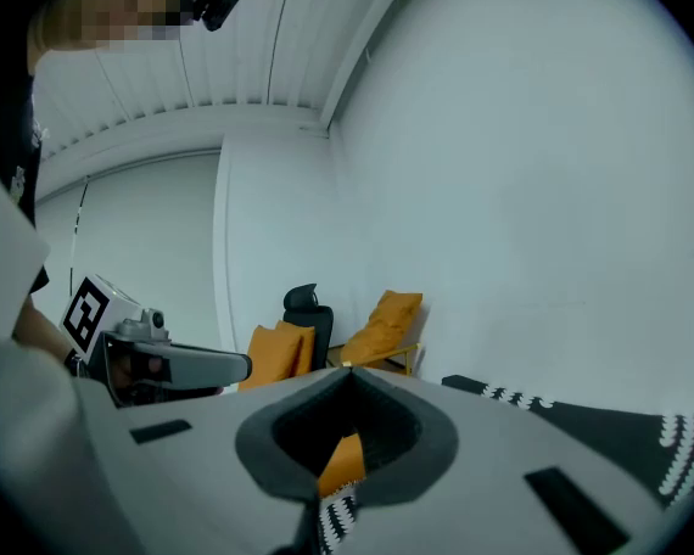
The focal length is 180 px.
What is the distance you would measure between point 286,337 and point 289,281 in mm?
487

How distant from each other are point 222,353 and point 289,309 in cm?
110.3

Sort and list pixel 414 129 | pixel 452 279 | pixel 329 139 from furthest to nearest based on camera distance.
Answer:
pixel 329 139 → pixel 414 129 → pixel 452 279

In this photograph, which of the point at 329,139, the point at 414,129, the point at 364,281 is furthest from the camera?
the point at 329,139

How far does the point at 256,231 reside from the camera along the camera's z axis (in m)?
1.253

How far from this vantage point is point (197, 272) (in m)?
1.207

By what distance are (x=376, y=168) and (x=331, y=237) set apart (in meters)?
0.611

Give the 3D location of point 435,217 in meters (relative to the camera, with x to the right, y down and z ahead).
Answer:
(0.368, -0.254, 0.704)

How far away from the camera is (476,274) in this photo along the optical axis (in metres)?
0.558

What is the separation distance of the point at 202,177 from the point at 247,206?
65.0cm

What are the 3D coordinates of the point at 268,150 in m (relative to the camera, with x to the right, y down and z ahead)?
(-0.686, -1.106, 1.354)

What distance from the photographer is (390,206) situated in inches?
38.21

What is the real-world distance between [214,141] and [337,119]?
119.5 centimetres

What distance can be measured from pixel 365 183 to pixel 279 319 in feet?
3.667

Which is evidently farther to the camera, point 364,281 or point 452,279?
point 364,281

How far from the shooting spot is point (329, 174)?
1.501m

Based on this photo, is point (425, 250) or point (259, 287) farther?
point (259, 287)

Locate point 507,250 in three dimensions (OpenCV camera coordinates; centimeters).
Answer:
(48.7, -8.5, 45.0)

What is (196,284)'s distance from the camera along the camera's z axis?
119.4cm

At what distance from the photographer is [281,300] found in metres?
1.256

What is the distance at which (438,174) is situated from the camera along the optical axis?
2.136 feet

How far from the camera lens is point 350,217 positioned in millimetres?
1384

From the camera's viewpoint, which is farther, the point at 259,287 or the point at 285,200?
the point at 285,200
